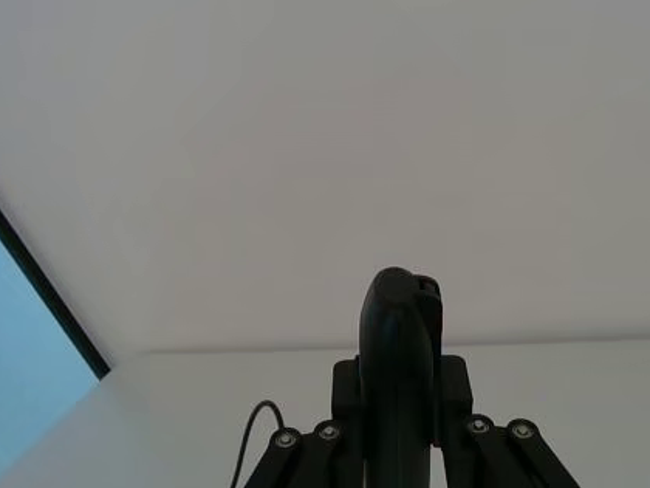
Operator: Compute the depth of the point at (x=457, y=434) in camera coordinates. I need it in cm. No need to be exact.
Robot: The depth is 15 centimeters.
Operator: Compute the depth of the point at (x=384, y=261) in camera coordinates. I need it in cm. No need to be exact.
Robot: The depth is 60 centimeters.
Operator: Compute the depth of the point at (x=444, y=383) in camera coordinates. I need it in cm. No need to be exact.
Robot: The depth is 16 centimeters.
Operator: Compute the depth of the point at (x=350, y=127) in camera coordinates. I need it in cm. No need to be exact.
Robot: The depth is 53 centimeters.
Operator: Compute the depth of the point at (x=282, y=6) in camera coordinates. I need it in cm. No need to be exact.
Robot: The depth is 50 centimeters.
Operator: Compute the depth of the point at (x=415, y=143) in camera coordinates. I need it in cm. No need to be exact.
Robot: The depth is 52 centimeters.
